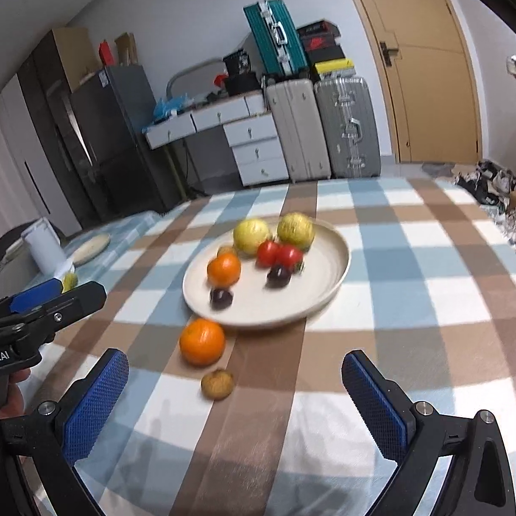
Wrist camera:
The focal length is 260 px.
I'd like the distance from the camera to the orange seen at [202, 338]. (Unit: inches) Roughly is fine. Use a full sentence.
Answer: From the viewpoint of this photo, the orange seen at [202, 338] is 9 inches away.
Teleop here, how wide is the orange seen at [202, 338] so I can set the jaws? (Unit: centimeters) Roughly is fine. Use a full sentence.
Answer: For the orange seen at [202, 338], the width is 4 centimeters.
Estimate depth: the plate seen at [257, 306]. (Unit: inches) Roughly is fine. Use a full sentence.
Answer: The distance from the camera to the plate seen at [257, 306] is 11 inches.
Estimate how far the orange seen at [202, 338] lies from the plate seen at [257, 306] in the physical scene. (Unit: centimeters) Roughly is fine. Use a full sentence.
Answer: The distance of the plate seen at [257, 306] from the orange seen at [202, 338] is about 8 centimeters.
